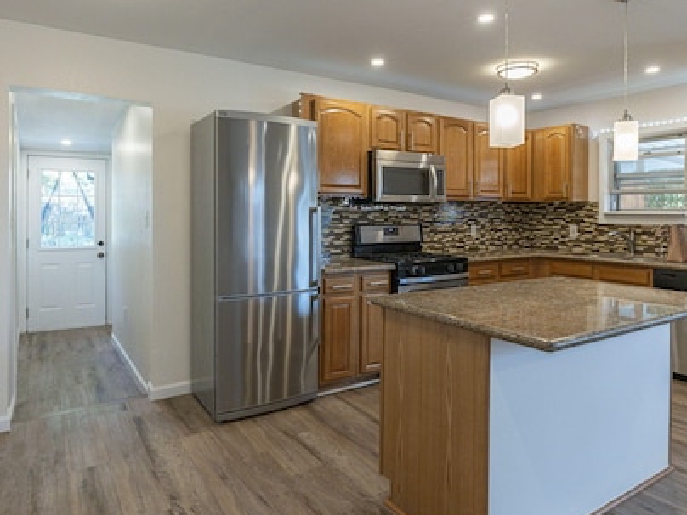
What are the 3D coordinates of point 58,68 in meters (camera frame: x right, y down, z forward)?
(-1.83, -1.22, 2.98)

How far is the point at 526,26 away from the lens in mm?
2799

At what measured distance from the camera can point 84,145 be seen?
18.6 ft

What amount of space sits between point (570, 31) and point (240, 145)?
7.41 ft

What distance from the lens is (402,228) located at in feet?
14.9

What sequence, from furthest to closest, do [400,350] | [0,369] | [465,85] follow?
[465,85]
[0,369]
[400,350]

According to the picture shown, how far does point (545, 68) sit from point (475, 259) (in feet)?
5.63

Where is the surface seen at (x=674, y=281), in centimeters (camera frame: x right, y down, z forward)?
(260, 18, 367)

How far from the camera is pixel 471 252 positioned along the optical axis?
5128 mm

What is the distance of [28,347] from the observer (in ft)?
16.7

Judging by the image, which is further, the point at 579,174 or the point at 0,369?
the point at 579,174

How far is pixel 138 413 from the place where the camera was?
10.9 feet

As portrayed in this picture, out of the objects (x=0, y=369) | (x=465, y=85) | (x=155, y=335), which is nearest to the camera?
(x=0, y=369)

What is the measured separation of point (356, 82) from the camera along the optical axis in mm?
4152

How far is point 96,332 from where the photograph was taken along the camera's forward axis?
19.1 feet

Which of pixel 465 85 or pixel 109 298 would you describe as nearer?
pixel 465 85

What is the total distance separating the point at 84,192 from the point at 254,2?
447 centimetres

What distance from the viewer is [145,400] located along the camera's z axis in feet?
11.7

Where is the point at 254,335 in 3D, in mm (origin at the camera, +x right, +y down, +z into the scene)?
(-595, 510, 3231)

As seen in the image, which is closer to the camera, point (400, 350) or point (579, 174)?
point (400, 350)

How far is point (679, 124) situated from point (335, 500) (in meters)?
4.28

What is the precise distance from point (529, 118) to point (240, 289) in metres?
4.20

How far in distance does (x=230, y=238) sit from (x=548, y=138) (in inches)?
140
